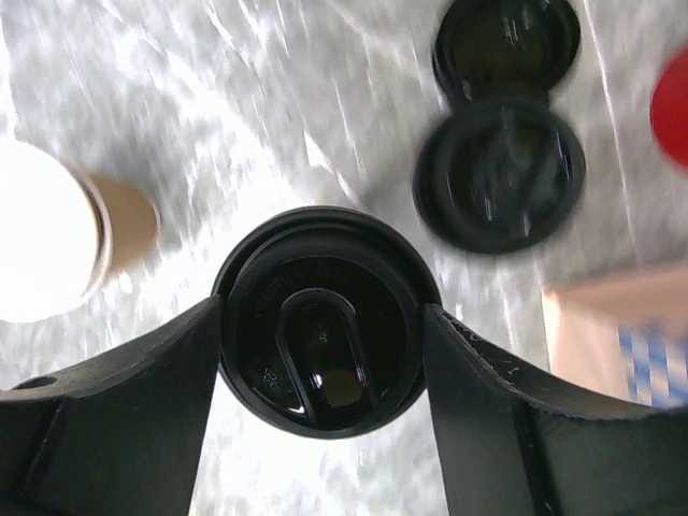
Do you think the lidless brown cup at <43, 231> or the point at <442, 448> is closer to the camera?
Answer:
the point at <442, 448>
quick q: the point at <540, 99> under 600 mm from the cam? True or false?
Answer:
true
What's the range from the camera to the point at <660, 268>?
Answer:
approx. 312 mm
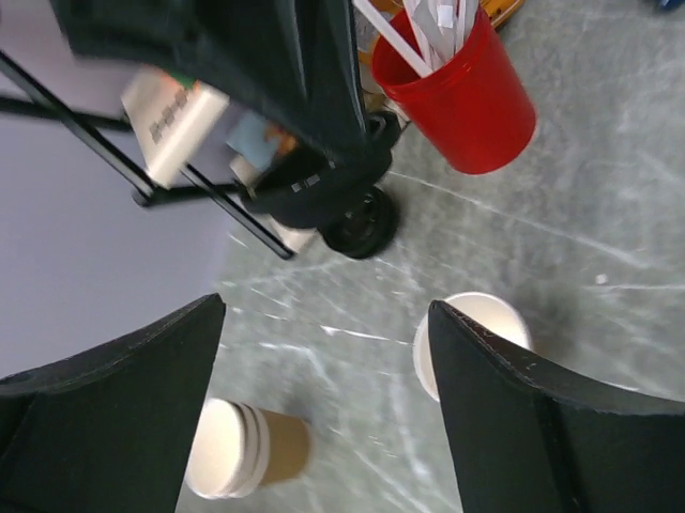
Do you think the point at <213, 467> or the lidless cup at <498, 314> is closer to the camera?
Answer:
the lidless cup at <498, 314>
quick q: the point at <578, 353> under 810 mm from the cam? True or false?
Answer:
true
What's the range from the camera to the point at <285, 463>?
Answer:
approx. 424 mm
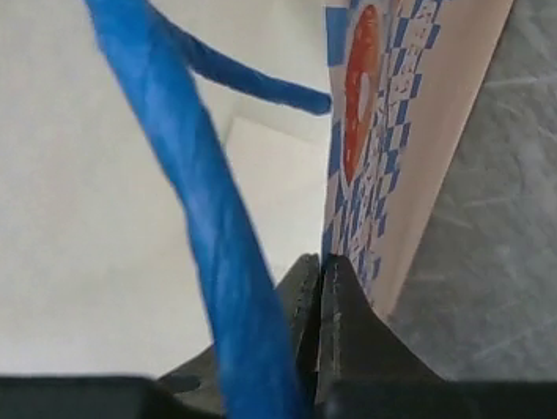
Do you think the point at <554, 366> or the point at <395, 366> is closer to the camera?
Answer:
the point at <395, 366>
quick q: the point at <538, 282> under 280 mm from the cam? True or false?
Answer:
false
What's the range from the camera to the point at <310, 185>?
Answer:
approx. 430 mm
